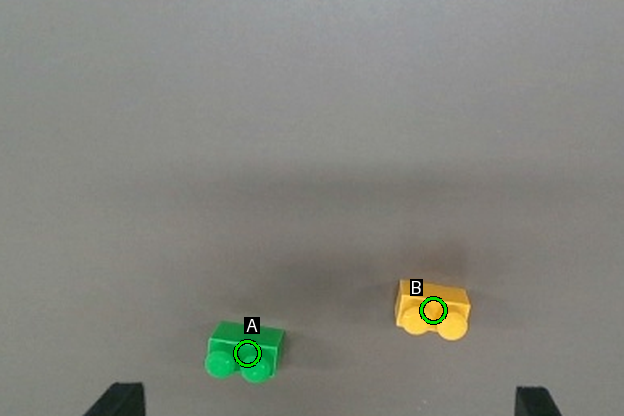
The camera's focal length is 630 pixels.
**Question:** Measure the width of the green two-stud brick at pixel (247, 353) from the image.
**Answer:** 6.7 cm

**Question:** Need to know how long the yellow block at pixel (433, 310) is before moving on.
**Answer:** 6.7 cm

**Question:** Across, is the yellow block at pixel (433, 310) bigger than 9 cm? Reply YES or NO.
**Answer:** NO

